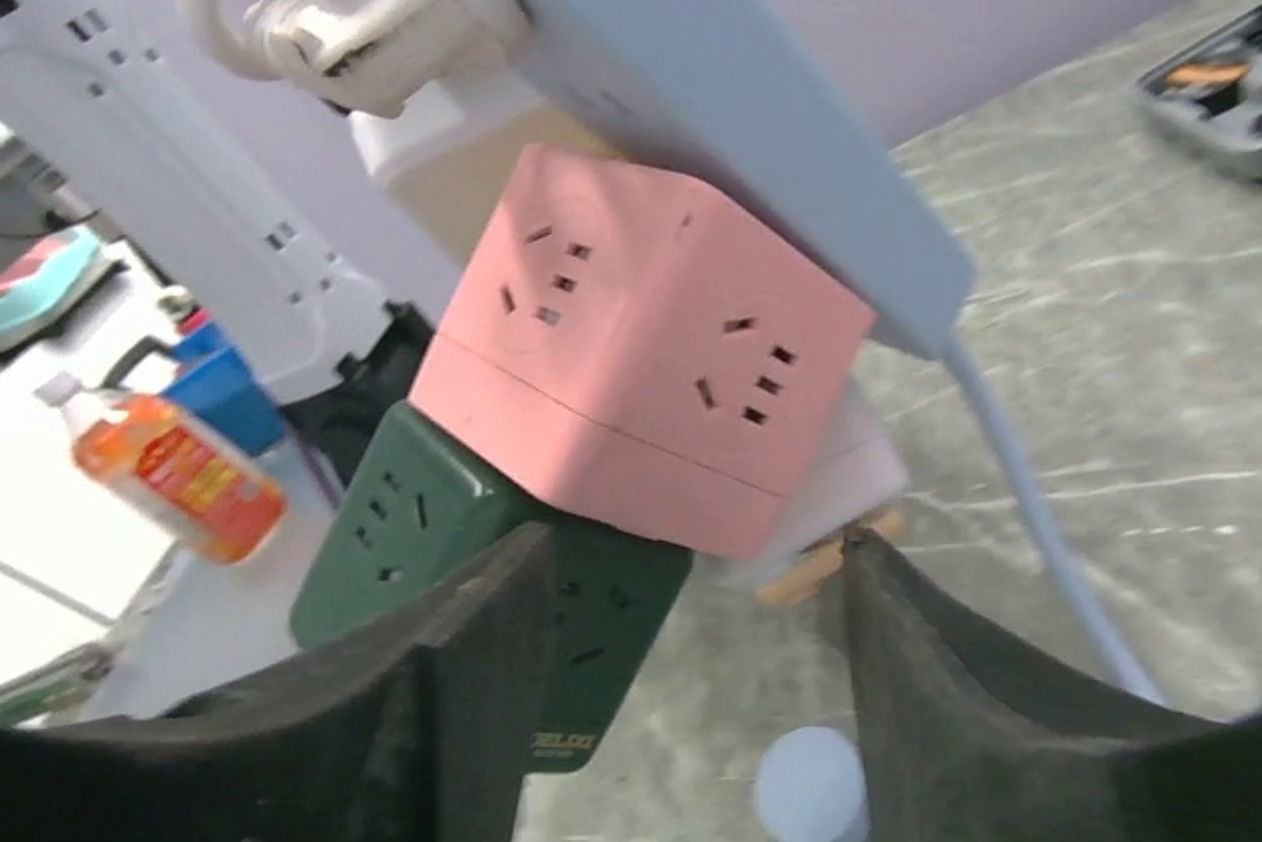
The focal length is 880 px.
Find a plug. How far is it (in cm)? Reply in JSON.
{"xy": [646, 347], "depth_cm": 14.6}
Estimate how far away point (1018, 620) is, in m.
0.309
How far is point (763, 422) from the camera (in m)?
0.164
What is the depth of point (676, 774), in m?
0.343
